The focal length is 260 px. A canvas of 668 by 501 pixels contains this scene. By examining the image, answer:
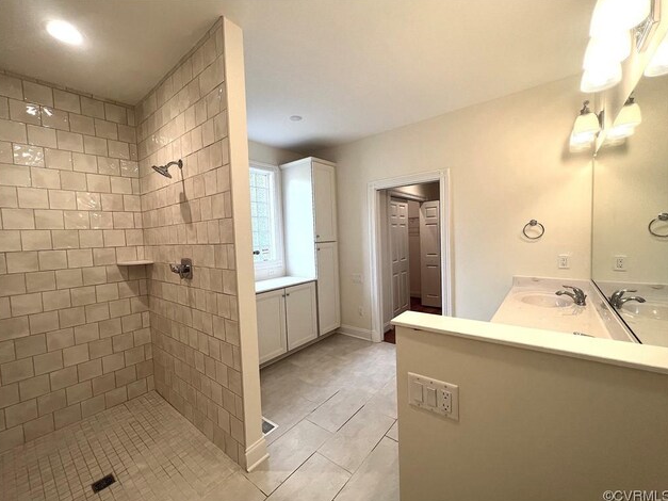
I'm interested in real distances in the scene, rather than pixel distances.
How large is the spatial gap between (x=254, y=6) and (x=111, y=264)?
7.00ft

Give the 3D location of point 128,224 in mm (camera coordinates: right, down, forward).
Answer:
(-1766, -223, 2265)

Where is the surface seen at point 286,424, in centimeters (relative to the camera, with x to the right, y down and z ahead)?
(-35, 128, 194)

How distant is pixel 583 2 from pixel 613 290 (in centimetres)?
160

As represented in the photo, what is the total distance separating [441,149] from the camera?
8.93 feet

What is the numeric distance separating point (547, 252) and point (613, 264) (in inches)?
21.9

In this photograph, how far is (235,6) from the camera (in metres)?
1.36

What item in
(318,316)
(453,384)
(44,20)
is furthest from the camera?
(318,316)

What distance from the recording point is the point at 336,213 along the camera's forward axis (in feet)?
11.8

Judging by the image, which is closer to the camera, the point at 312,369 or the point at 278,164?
the point at 312,369

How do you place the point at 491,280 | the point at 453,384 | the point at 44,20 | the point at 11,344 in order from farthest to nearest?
1. the point at 491,280
2. the point at 11,344
3. the point at 44,20
4. the point at 453,384

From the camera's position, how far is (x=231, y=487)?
146 centimetres

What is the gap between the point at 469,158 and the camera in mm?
2560

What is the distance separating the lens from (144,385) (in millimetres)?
2347

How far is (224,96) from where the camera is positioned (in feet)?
4.74

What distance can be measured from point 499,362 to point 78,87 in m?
3.10

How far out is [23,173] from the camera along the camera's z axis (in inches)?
70.8

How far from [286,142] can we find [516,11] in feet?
8.19

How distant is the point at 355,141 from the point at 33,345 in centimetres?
349

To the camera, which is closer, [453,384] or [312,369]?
[453,384]

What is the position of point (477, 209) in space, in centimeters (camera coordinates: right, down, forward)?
(138, -39, 254)

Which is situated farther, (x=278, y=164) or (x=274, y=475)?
(x=278, y=164)

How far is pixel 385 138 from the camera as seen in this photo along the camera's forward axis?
10.2 ft
